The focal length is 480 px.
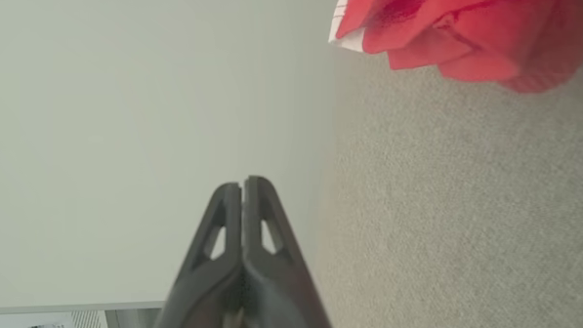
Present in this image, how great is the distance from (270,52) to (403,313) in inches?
21.68

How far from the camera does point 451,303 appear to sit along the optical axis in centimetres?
25.6

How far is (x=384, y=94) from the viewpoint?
0.335 metres

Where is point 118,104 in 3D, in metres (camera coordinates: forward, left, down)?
(0.792, 0.296, -0.101)

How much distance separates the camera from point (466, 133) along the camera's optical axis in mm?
234

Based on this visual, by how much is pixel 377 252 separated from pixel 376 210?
3.0cm

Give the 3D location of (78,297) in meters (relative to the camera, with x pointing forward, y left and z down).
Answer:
(1.014, 0.467, 0.293)

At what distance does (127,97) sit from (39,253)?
410 millimetres

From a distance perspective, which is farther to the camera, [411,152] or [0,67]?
[0,67]

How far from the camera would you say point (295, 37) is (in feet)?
2.527

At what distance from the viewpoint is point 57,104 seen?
776 mm

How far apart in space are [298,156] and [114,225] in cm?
38.7

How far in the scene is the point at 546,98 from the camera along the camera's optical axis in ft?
0.603

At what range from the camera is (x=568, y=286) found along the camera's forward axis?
7.08 inches

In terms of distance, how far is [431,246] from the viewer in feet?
0.895

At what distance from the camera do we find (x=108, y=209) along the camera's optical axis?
905 mm

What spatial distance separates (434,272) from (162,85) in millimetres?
620

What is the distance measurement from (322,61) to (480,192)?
0.602 meters

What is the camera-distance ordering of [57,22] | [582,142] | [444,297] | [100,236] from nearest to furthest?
[582,142], [444,297], [57,22], [100,236]

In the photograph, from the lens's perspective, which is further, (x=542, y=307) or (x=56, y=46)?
(x=56, y=46)

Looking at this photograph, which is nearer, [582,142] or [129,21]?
[582,142]

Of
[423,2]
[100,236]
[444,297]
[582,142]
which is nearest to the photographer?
[423,2]

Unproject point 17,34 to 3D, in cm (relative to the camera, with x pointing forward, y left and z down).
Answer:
(70.3, 42.9, -20.2)
